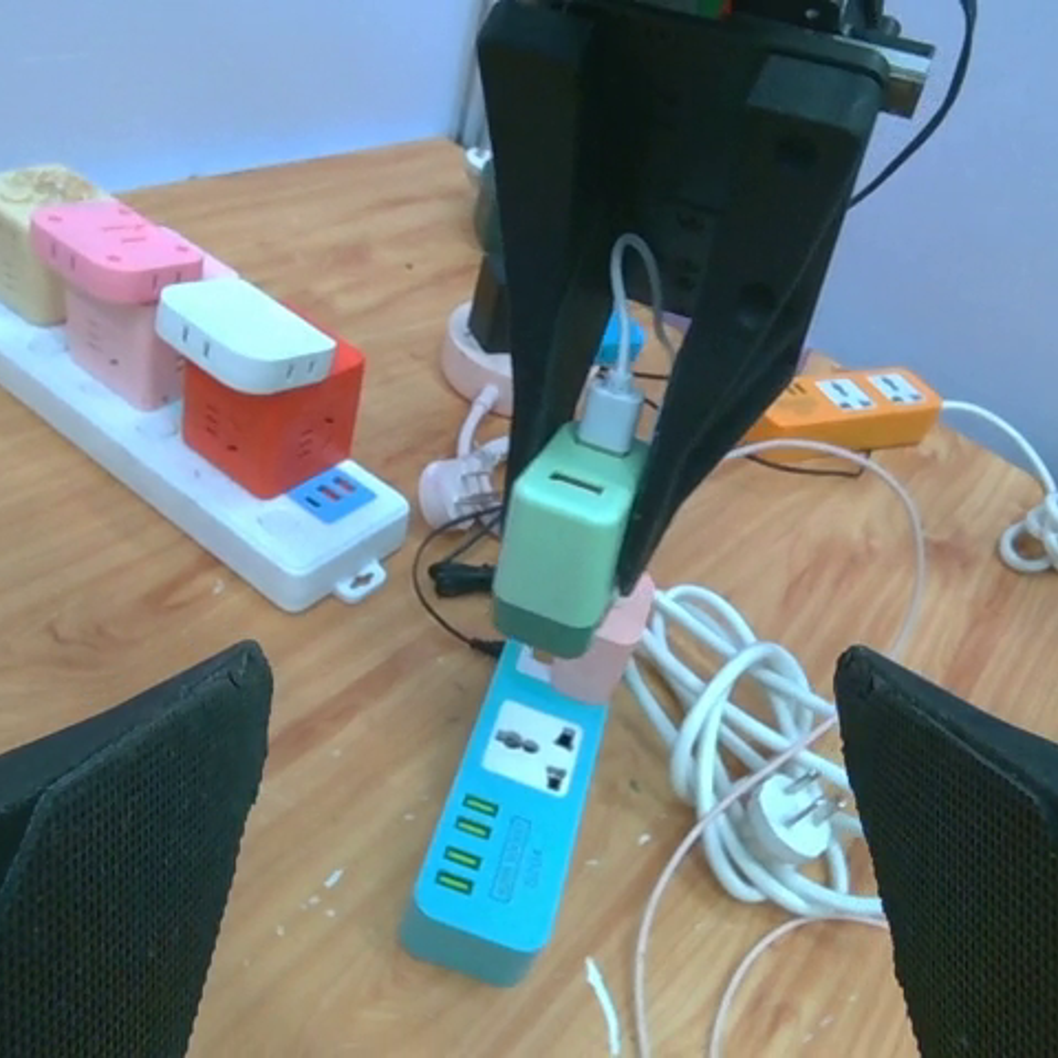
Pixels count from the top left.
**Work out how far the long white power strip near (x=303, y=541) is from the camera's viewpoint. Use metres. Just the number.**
0.426

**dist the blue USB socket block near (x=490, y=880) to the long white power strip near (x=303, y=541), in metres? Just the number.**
0.178

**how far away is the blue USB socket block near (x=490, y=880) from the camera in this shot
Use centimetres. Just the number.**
32.6

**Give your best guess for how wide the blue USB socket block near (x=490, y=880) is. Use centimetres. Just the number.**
4.9

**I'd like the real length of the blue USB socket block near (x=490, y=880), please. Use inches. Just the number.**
4.3

